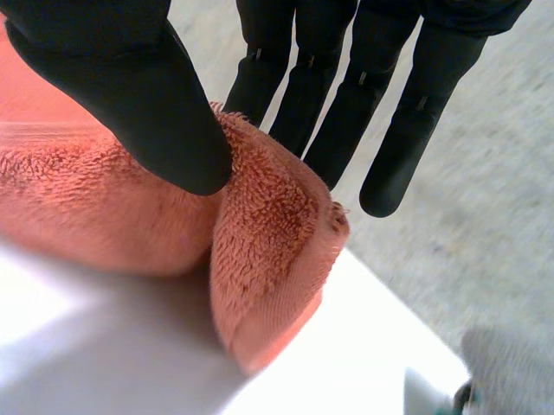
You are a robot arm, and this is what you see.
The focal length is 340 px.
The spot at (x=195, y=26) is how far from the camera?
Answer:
627 mm
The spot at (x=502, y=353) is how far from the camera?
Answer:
235 mm
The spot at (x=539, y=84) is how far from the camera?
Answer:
478 mm
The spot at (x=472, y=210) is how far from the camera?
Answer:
524 mm
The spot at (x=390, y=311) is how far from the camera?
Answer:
478 mm
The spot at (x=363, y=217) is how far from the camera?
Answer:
580 mm
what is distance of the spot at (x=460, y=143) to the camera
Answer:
519 mm
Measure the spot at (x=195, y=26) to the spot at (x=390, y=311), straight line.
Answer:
592 mm
